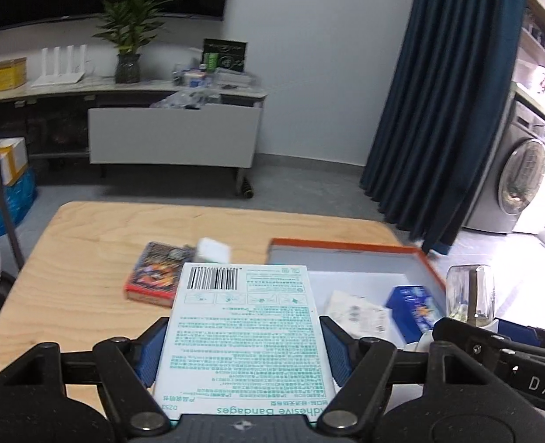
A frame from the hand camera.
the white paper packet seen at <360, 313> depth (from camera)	34.4 cm
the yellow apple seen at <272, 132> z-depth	Yellow apple not found
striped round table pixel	Not in view
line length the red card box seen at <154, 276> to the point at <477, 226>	192.4 cm
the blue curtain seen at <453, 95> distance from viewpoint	113.9 cm
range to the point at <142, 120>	101.2 cm
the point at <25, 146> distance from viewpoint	100.8 cm
